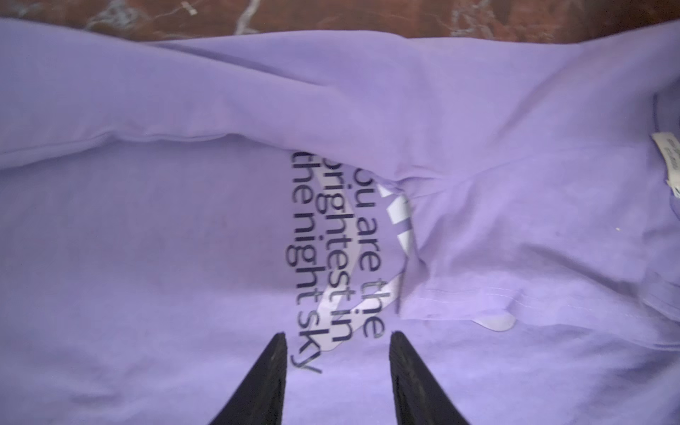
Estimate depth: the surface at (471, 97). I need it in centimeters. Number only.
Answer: 17.2
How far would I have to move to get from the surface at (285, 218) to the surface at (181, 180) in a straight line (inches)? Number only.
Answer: 2.9
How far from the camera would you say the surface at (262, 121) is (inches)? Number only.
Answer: 6.4
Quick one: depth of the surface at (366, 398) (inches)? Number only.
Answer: 5.9
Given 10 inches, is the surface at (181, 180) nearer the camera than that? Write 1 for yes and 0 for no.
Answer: 1
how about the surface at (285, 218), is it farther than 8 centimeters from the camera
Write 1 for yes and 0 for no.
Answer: 1
